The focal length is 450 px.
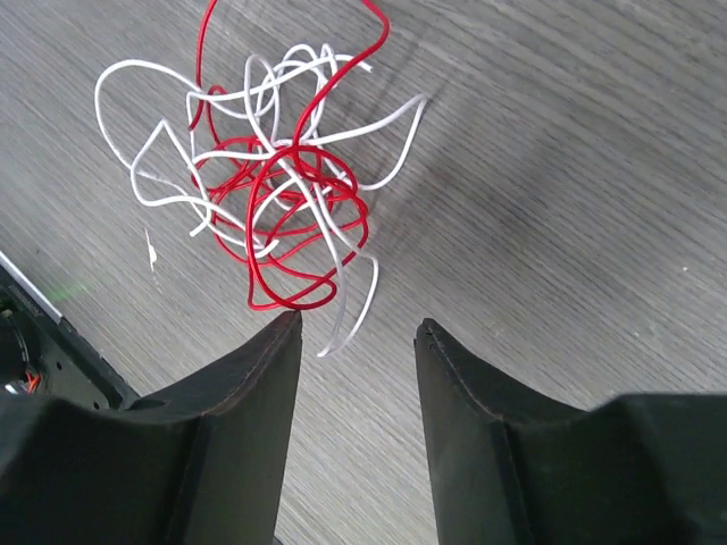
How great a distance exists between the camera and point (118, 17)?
208mm

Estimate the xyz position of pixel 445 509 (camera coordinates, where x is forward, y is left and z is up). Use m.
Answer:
(0.098, -0.018, -0.053)

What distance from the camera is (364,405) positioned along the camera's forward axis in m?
0.205

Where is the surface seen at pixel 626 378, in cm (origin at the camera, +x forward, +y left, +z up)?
(15.2, -9.0, -3.7)

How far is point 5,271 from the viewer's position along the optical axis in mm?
315

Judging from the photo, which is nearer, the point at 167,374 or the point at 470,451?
the point at 470,451

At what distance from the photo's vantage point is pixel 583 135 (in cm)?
13.9

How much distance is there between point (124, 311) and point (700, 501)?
291mm

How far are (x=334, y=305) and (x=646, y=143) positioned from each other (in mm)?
130

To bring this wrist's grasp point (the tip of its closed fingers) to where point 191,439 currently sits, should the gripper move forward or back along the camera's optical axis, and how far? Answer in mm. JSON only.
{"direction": "back", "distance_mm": 91}

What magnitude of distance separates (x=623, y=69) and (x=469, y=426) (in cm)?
11.7

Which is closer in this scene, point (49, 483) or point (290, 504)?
point (49, 483)

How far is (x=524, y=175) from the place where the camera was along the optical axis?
0.149 m

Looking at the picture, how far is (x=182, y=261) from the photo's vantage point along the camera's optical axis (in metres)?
0.233

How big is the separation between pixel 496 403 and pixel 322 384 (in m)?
0.147

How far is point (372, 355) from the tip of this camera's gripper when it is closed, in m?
0.051

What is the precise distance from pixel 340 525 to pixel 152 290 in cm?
16.4

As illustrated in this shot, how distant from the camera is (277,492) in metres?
0.117

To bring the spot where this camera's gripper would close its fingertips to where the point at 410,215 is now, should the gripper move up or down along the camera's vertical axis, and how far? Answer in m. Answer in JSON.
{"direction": "up", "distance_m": 0.040}

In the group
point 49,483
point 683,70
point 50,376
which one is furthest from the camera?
point 50,376

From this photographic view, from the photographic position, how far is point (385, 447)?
207 mm

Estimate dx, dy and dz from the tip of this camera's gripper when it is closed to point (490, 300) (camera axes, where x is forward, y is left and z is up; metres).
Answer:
(0.017, -0.049, 0.007)

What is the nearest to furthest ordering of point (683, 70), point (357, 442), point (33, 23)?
1. point (683, 70)
2. point (357, 442)
3. point (33, 23)

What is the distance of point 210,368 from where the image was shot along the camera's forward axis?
9.7 cm

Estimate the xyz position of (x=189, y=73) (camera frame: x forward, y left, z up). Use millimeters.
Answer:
(199, 79, 90)

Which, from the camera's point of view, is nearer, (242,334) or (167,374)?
(242,334)

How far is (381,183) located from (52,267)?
0.243 m
